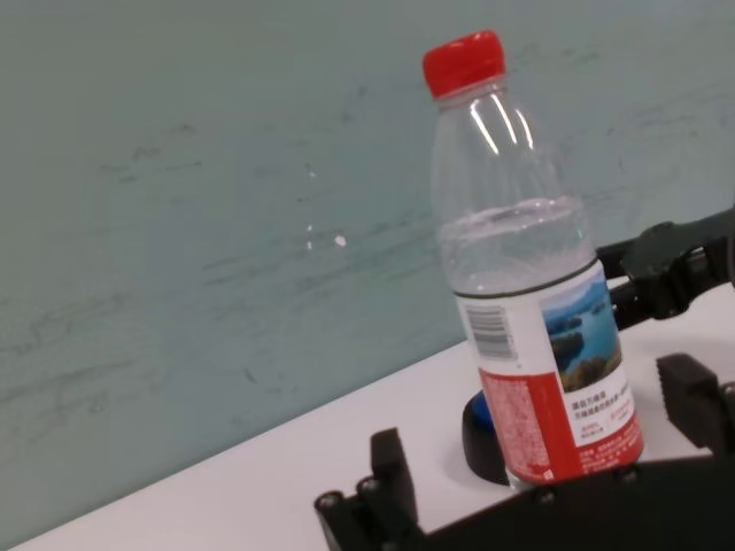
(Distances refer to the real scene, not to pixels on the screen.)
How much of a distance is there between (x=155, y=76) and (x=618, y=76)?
42.5 centimetres

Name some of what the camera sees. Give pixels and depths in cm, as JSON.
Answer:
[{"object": "button", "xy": [481, 429], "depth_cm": 39.5}, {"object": "bottle", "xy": [530, 297], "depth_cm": 27.7}]

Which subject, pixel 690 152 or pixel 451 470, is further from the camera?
pixel 690 152

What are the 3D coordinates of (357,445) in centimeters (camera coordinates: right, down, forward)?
(-1.3, 11.2, 49.1)

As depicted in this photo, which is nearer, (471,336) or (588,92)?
(471,336)

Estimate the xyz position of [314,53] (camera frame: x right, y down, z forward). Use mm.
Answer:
(-48, -183, 541)

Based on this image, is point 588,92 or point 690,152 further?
point 690,152

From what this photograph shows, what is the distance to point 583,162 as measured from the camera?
0.659 m

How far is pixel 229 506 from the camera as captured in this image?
46.1 cm

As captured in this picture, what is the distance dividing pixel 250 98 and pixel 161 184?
0.309ft

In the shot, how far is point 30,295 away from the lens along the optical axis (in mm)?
481

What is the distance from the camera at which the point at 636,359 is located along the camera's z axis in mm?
497

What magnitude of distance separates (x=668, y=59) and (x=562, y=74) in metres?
0.129

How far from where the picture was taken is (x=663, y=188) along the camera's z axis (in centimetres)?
70.1

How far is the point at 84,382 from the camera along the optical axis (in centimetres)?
50.2

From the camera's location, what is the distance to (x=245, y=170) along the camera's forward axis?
530mm

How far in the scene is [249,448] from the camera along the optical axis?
0.539 meters

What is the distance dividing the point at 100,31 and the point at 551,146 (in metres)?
0.391
